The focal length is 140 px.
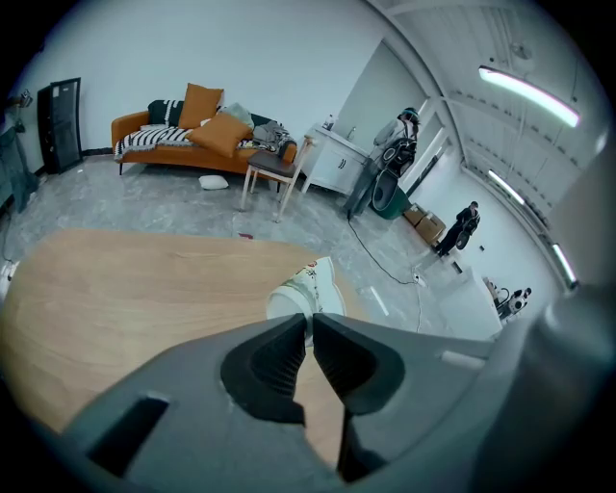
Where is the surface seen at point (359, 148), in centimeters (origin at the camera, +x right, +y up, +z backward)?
(64.5, 112.0, -154.7)

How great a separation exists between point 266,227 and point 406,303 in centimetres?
144.3

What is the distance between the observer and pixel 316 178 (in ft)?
5.690

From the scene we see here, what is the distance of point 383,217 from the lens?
2.639 metres

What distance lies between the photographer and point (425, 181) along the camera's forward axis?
334.2 centimetres

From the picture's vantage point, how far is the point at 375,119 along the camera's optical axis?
5.589 feet

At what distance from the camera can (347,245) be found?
1.408 m

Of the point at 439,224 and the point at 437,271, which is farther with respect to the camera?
the point at 439,224

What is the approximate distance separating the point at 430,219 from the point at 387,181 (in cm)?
284.9

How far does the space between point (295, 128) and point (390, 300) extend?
2170mm

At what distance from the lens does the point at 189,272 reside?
24.3 centimetres

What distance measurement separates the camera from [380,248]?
166.7 cm

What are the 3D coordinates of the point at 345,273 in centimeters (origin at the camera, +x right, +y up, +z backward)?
(30.0, -26.3, -110.0)

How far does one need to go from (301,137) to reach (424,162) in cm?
312.7

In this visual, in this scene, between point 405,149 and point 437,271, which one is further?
point 437,271

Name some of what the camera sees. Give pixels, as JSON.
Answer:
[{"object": "cup", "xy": [306, 288]}]

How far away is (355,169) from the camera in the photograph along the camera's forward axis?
5.872ft
